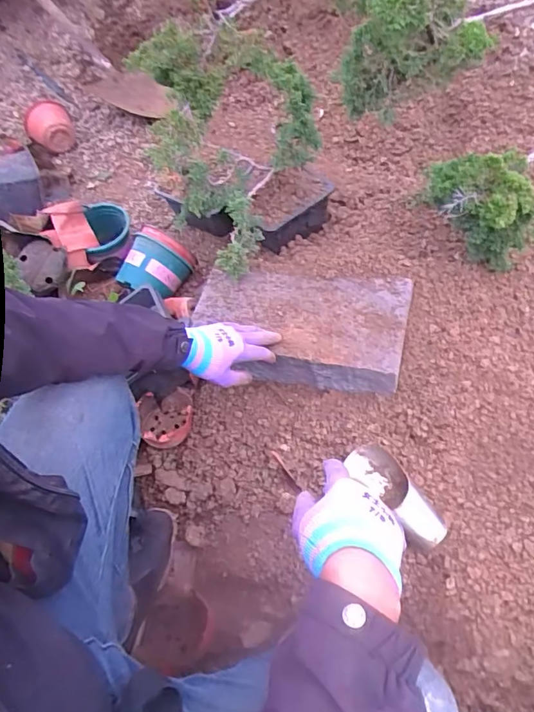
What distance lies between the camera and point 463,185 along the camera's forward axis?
715 mm

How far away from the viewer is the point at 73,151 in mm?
1434

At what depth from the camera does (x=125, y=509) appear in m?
0.664

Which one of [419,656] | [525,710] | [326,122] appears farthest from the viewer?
[326,122]

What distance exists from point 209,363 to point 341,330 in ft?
0.732

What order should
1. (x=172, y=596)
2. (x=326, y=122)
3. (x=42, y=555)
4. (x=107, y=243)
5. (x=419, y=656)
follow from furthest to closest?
(x=326, y=122)
(x=107, y=243)
(x=172, y=596)
(x=42, y=555)
(x=419, y=656)

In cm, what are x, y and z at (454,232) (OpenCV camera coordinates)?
(34.1, -22.4, 90.8)

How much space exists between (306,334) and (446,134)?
67.5 centimetres

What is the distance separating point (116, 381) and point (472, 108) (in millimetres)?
975

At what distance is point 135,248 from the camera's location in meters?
1.015

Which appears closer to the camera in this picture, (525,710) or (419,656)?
(419,656)

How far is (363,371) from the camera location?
0.763m

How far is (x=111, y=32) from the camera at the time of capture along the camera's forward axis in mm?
1638

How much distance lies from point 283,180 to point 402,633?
0.857 m

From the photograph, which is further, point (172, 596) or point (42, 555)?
point (172, 596)

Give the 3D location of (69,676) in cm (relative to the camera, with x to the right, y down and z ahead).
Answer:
(-15.2, 24.6, 38.4)

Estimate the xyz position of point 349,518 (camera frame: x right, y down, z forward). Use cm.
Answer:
(6.5, 12.8, 39.3)

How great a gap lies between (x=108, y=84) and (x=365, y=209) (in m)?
0.964

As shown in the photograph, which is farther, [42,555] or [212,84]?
[212,84]

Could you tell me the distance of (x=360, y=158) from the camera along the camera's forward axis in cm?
123.2

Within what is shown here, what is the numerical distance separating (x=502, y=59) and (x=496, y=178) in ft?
1.899

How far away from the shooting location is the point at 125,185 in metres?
1.355

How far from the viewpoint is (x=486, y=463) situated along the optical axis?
0.762 meters
